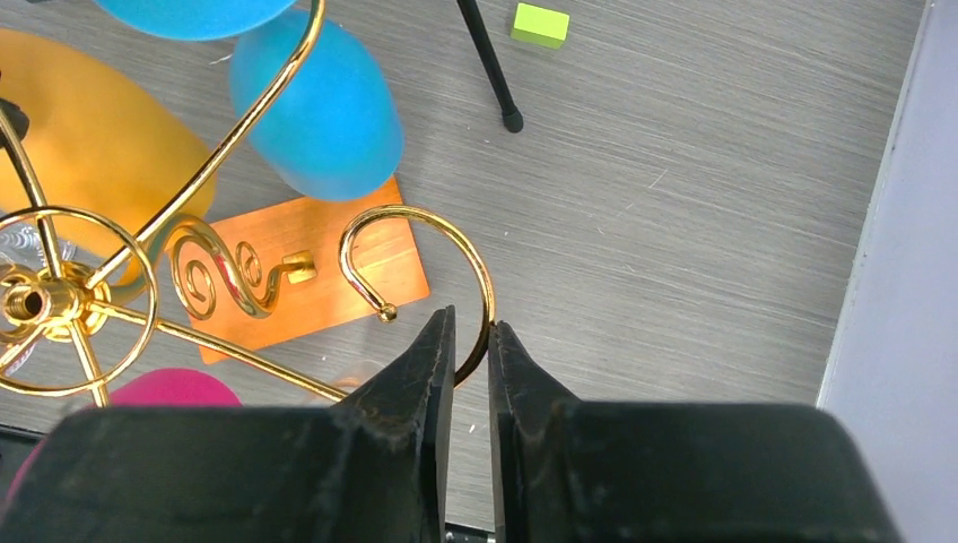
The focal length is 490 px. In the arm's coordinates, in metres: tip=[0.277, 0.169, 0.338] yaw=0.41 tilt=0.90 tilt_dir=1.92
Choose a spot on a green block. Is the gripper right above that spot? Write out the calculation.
Green block: pixel (540, 27)
Spot straight below the gripper: (449, 294)
Error right in the picture ≈ 0.082 m
Error up in the picture ≈ 0.252 m
Picture right, in the arm's axes = (cos(yaw), sin(yaw)) = (cos(0.41), sin(0.41)) = (0.917, 0.399)
Picture up, in the arm's axes = (-sin(yaw), cos(yaw)) = (-0.399, 0.917)
Move = error right × picture right + error up × picture up = 0.082 × (0.917, 0.399) + 0.252 × (-0.399, 0.917) = (-0.025, 0.264) m
Goal = tip + move = (0.277, 0.169) + (-0.025, 0.264) = (0.252, 0.433) m
Length of the move = √((-0.025)² + 0.264²) = 0.265 m
Lined up (within 0.02 m)? 0.265 ≥ 0.02, so no
